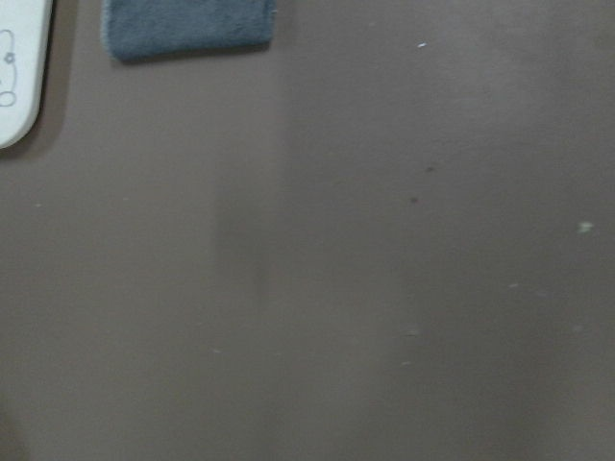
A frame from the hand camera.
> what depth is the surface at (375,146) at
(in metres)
0.266
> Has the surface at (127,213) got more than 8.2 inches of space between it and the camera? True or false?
True
